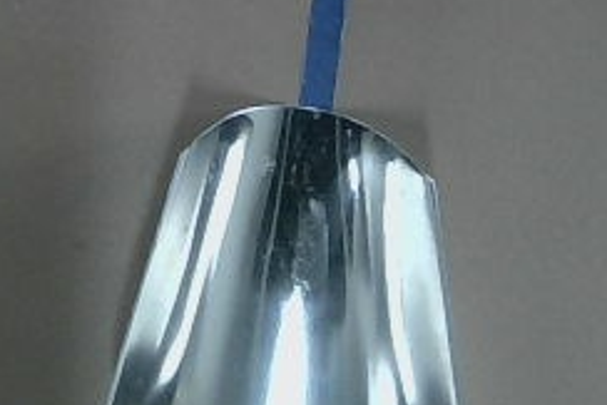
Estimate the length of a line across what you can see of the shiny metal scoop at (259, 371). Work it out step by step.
Real span: about 9.1 cm
Edge pixels: (118, 371), (451, 371)
Span in the image = 451 - 118 = 333 px
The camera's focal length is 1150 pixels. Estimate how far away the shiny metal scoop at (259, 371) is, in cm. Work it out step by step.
Depth = focal length * real span / span in the image = 1150 * 9.1 / 333 = 31.4 cm
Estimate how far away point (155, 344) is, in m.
0.314
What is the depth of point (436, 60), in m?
0.328
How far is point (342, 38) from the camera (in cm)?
32.8
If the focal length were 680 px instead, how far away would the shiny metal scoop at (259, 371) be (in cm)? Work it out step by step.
Depth = focal length * real span / span in the image = 680 * 9.1 / 333 = 18.6 cm
